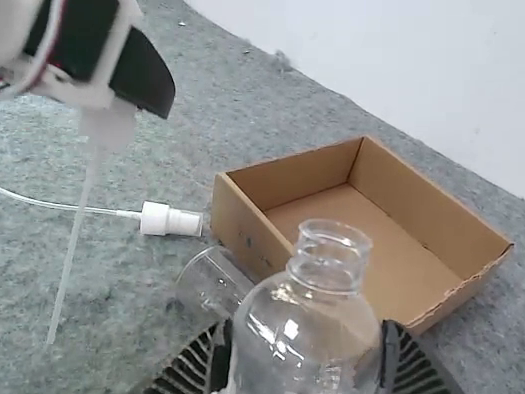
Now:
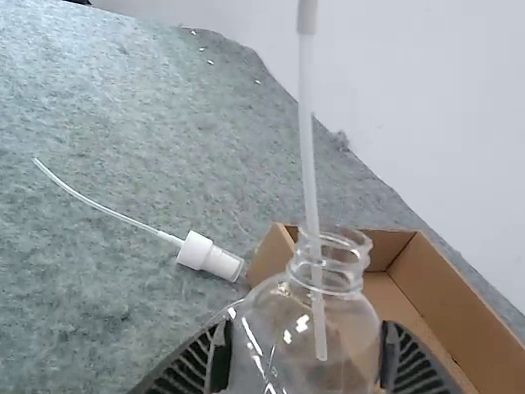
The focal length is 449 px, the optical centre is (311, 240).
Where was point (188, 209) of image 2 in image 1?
[141, 180]
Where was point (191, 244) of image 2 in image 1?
[148, 214]
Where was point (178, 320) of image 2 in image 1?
[156, 285]
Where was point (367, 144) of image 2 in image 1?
[307, 57]
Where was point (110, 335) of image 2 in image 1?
[99, 315]
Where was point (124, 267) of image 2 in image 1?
[95, 253]
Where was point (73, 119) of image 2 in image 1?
[7, 126]
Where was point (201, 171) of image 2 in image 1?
[146, 138]
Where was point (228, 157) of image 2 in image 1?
[170, 115]
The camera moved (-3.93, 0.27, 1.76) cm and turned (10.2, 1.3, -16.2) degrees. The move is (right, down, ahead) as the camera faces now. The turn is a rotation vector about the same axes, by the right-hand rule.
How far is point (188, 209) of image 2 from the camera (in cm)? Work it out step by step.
Match in image 1: (141, 180)
Lens distortion: small
Corrected for the turn = (141, 180) rotated by (-10.2, -1.3, 16.2) degrees = (145, 213)
Shift in x = 145 − 188 = -43 px
Pixels from centre = 145 − 311 = -166 px
Depth = (focal length × move right − pixels from centre × move ahead) ÷ shift = (449 × (-3.93) − (-166) × 1.76) ÷ (-43) = (-1764.57 − (-292.16)) ÷ (-43) = -1472.41 ÷ (-43) = 34.2 cm
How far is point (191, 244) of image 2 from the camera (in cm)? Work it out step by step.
Match in image 1: (148, 214)
Lens distortion: small
Corrected for the turn = (148, 214) rotated by (-10.2, -1.3, 16.2) degrees = (140, 247)
Shift in x = 140 − 191 = -51 px
Pixels from centre = 140 − 311 = -171 px
Depth = (focal length × move right − pixels from centre × move ahead) ÷ shift = (449 × (-3.93) − (-171) × 1.76) ÷ (-51) = (-1764.57 − (-300.96)) ÷ (-51) = -1463.61 ÷ (-51) = 28.7 cm
